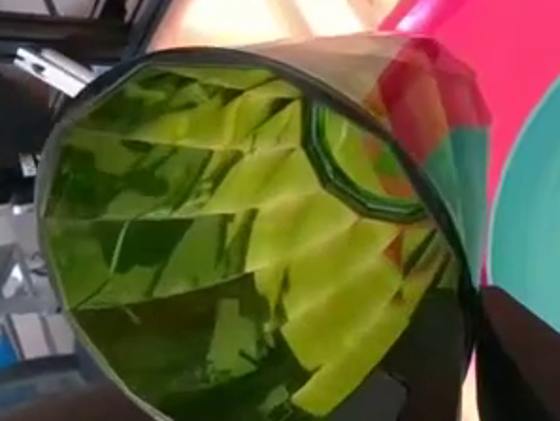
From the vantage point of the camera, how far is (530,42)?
0.939 feet

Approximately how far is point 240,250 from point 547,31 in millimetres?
212

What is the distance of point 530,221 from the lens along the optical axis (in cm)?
27.1

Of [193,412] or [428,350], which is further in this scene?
[193,412]

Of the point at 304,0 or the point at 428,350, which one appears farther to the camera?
the point at 304,0

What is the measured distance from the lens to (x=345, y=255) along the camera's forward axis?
15.6 cm

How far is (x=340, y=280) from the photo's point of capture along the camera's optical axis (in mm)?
153

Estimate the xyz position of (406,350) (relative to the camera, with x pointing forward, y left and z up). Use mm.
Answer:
(76, -16, -18)

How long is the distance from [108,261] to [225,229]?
0.027m

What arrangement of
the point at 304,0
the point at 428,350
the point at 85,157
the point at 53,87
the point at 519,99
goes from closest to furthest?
the point at 428,350 < the point at 85,157 < the point at 519,99 < the point at 304,0 < the point at 53,87

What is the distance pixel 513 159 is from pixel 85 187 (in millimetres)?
188

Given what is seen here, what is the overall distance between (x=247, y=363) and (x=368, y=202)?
2.03 inches

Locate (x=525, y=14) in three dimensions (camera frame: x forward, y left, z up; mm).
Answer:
(287, -123, 99)

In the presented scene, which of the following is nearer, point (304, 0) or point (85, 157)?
point (85, 157)

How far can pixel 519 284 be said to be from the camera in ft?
0.921

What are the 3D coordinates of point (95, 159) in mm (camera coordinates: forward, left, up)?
(129, 35, 10)

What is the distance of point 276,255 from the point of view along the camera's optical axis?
15.5 cm

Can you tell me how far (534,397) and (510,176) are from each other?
0.214m

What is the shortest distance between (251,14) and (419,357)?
16.63 inches

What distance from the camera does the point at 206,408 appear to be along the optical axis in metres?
0.133

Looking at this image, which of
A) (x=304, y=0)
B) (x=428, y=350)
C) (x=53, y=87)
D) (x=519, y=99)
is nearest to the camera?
(x=428, y=350)

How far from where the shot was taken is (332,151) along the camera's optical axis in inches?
6.17

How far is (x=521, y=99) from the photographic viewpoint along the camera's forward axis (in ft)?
0.965
